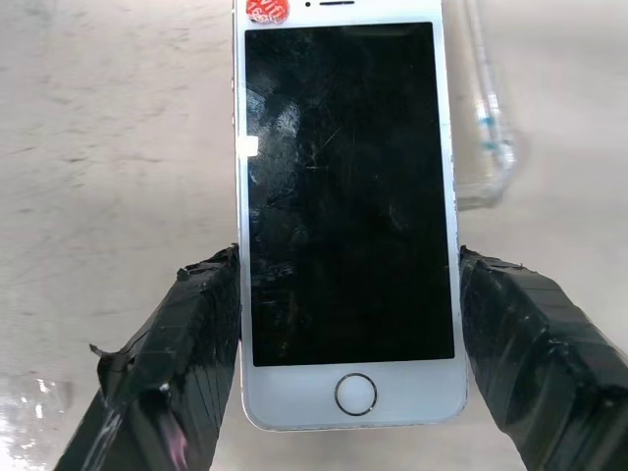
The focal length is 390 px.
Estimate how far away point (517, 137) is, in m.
0.113
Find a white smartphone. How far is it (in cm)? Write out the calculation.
Position in the image: (351, 324)
Endpoints: (238, 215), (456, 209)
Size in pixels = sqrt((456 - 238)^2 + (215 - 209)^2) = 218 px
Actual size: about 5.3 cm
Depth = focal length * actual size / size in pixels = 390 * 5.3 / 218 = 9.5 cm
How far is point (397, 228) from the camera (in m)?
0.093
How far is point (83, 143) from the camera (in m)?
0.116
